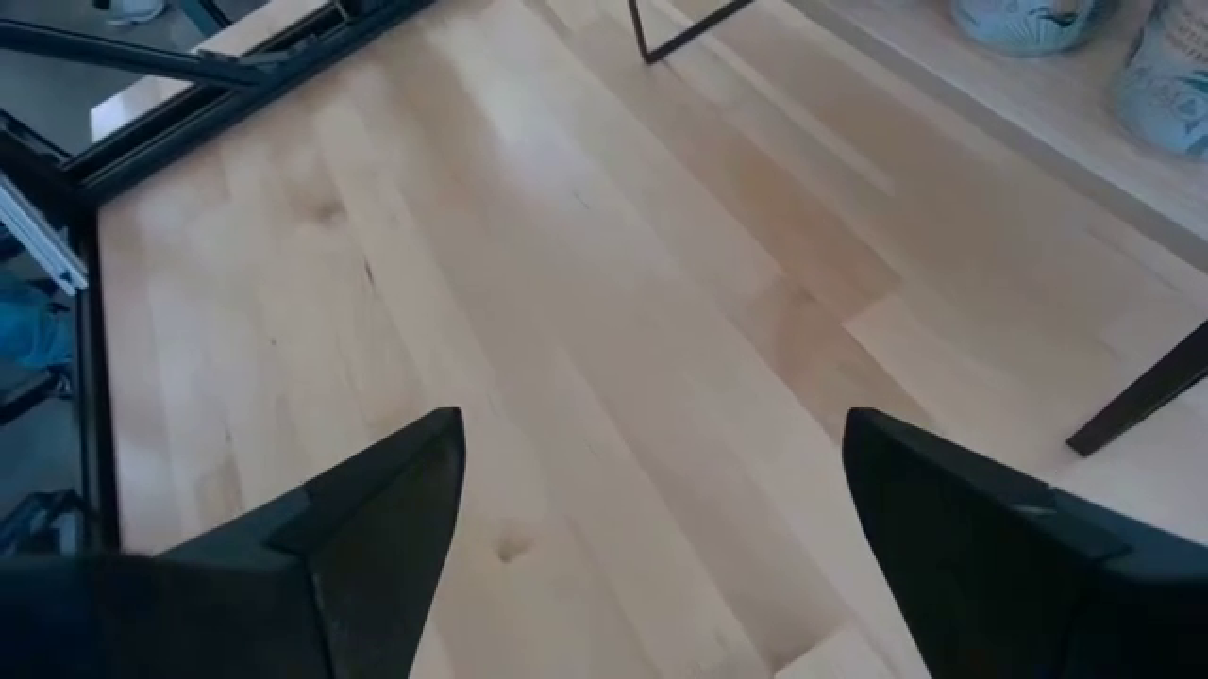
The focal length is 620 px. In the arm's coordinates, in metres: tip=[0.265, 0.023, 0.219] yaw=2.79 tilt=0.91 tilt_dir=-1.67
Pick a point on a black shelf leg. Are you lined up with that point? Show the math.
Black shelf leg: pixel (1180, 368)
Where the gripper would land if lowered vertically: (769, 598)
Gap right in the image ≈ 0.155 m
Gap up in the image ≈ 0.060 m
Image right, in the arm's axes = (cos(yaw), sin(yaw)) = (cos(2.79), sin(2.79)) = (-0.939, 0.344)
Image up, in the arm's axes = (-sin(yaw), cos(yaw)) = (-0.344, -0.939)
Move = gap right × image right + gap up × image up = 0.155 × (-0.939, 0.344) + 0.060 × (-0.344, -0.939) = (-0.166, -0.003) m
New position = tip + move = (0.265, 0.023) + (-0.166, -0.003) = (0.099, 0.020) m
Distance to move = √((-0.166)² + (-0.003)²) = 0.166 m
Lined up (within 0.02 m)? 0.166 ≥ 0.02, so no
